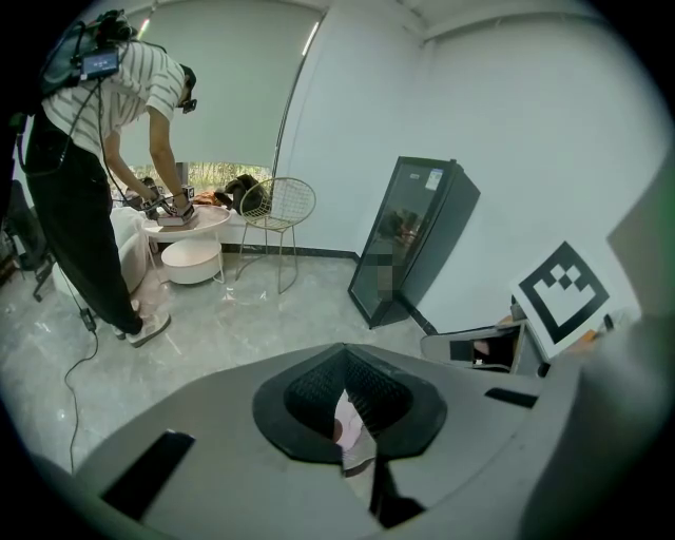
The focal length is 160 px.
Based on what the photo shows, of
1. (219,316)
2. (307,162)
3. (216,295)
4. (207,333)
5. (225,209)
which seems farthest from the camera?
(307,162)

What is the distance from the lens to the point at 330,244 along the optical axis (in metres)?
1.640

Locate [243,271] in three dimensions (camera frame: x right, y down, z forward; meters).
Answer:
(-0.771, 0.007, 1.138)

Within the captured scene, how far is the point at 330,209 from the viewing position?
1425mm

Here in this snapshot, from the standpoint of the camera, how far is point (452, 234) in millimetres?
808

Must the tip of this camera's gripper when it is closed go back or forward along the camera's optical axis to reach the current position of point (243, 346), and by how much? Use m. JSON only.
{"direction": "forward", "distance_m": 0.577}

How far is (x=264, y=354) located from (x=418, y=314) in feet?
3.656

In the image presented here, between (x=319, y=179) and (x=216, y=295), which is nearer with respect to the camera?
(x=216, y=295)

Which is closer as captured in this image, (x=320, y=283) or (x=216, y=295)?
(x=216, y=295)

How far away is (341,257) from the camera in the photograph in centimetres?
178.0

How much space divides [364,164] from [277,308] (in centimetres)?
138.7

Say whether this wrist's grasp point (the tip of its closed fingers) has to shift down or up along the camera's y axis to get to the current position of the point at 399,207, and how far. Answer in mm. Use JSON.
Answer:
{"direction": "up", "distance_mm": 407}

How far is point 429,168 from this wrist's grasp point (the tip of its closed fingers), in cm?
86.8

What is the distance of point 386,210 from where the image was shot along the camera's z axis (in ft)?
2.973

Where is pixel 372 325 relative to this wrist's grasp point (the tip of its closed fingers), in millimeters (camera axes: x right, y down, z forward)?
(202, 308, 897)

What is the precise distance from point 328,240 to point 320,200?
418 mm

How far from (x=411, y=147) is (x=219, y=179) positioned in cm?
173.3

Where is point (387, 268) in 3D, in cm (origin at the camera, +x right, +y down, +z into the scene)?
(27.1, -1.3, 90.5)

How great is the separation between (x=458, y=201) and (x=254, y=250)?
5.176 ft

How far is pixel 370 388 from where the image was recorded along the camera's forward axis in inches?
3.07

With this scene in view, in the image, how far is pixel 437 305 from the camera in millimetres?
1035

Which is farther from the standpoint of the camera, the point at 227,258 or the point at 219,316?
the point at 227,258

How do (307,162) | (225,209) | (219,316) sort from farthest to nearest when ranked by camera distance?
1. (307,162)
2. (225,209)
3. (219,316)

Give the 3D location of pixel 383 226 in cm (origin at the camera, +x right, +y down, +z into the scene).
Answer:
(25.9, -27.3, 93.7)

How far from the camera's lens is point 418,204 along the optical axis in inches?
28.01

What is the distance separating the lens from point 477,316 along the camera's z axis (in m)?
0.771

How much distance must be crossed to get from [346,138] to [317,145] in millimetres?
249
